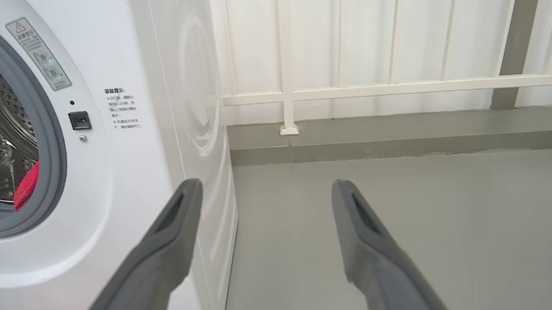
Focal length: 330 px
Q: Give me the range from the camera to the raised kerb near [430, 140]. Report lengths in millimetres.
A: 1250
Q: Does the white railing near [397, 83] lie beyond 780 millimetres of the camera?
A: yes
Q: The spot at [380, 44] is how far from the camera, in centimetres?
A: 133.5
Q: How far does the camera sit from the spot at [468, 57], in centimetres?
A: 139.0
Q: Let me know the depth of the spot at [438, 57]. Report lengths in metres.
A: 1.343
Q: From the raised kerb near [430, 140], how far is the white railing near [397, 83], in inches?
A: 10.2
